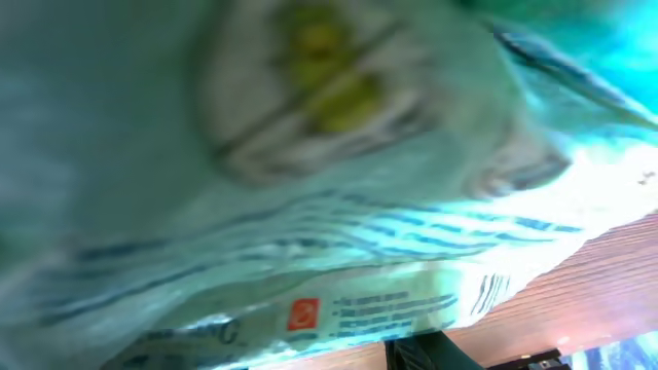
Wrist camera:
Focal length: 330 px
Question: Where along the depth axis is the spot at (x=377, y=319), counting from the camera? A rough figure will do.
Answer: 72 mm

Question: distance the spot at (x=408, y=286) and the spot at (x=377, y=319)
A rough figure will do.
Answer: 10 mm

Question: For the spot at (x=496, y=355) and the spot at (x=408, y=286), which is farther from the camera?
Answer: The spot at (x=496, y=355)

Question: How far back from the lens is the spot at (x=417, y=326)? A rough figure will do.
Answer: 71 mm

Question: how far apart the spot at (x=417, y=326) and the spot at (x=496, y=355)
A rough figure will do.
Answer: 300 mm

